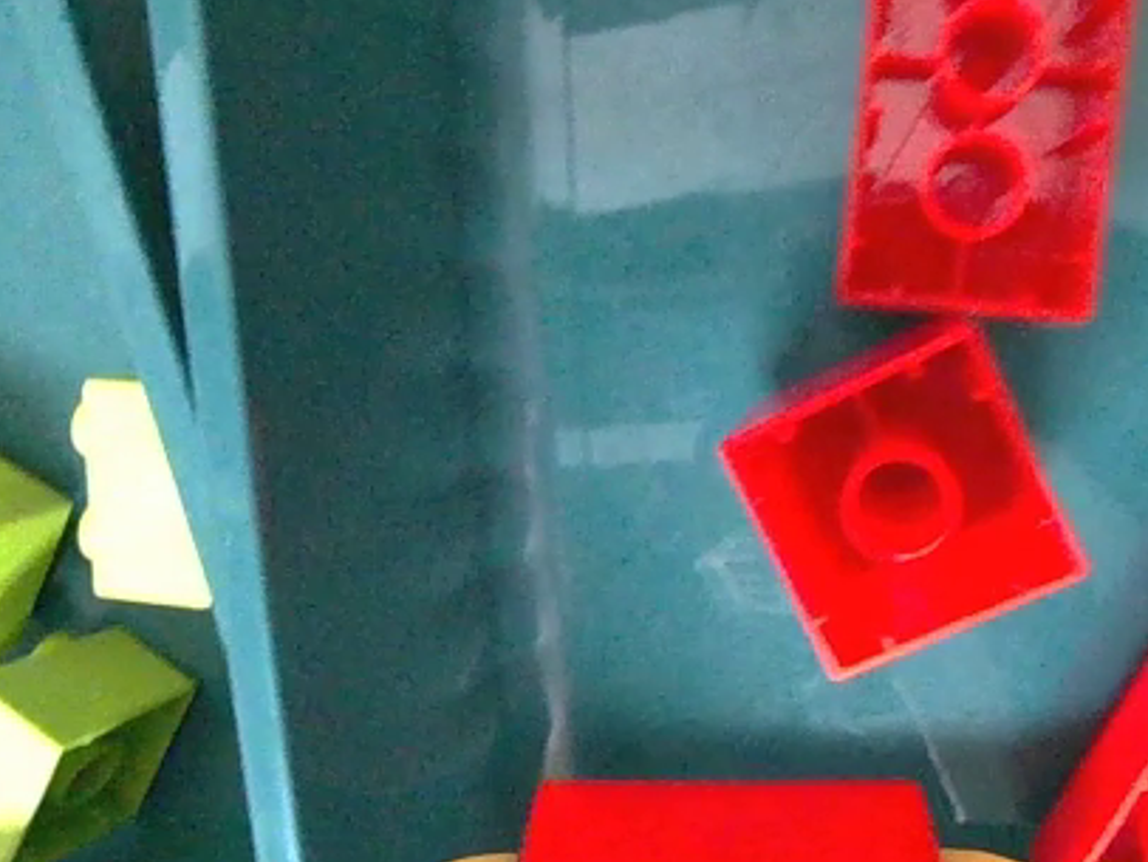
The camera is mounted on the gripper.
Input: To centre the glossy red brick at pixel (x=892, y=484) in the photo, should the glossy red brick at pixel (x=892, y=484) be slid left or right, as seen from the camera? Format: JSON
Output: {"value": "left"}
Input: Which half of the picture would contain the glossy red brick at pixel (x=892, y=484), left or right, after a flip that keeps the left and right edges where they are? Format: JSON
Output: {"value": "right"}
